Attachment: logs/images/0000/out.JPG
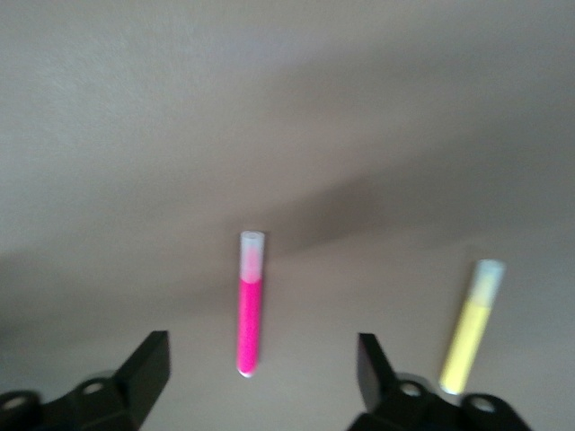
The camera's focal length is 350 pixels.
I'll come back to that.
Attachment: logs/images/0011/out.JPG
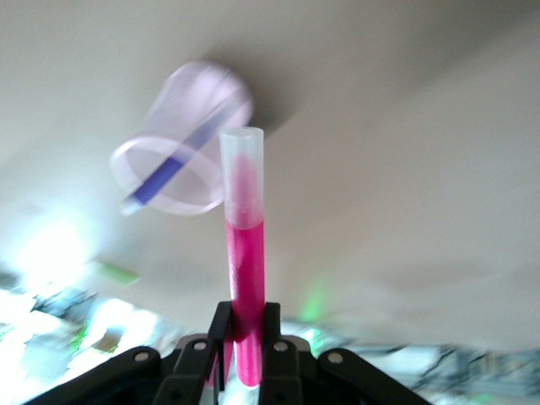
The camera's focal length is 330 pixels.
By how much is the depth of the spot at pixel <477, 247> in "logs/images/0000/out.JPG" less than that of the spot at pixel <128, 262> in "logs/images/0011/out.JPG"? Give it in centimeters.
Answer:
53.6 centimeters
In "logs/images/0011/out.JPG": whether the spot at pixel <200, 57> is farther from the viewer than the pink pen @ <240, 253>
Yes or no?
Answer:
yes
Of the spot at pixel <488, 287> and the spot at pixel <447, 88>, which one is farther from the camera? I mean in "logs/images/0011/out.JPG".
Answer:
the spot at pixel <488, 287>
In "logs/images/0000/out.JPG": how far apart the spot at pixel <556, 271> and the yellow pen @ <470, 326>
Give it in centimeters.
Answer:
approx. 7.7 centimeters
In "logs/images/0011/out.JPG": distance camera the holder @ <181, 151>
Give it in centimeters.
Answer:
approx. 23.3 centimeters
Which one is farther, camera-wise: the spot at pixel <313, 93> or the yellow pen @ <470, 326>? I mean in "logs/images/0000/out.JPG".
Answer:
the yellow pen @ <470, 326>
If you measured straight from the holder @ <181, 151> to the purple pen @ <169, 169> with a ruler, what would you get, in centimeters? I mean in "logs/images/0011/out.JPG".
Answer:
approx. 2.4 centimeters
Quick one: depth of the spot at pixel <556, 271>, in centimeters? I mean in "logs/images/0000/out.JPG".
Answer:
approx. 26.7 centimeters
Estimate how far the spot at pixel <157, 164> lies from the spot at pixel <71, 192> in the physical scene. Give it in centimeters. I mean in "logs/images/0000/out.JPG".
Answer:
approx. 6.5 centimeters
